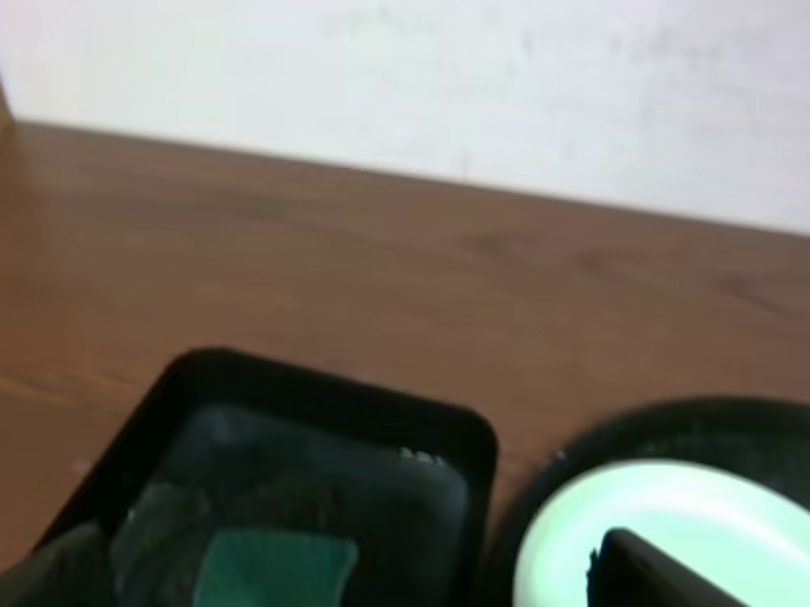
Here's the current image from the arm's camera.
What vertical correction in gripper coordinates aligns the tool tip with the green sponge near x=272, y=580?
down 5.7 inches
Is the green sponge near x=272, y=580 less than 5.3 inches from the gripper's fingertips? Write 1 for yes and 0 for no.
0
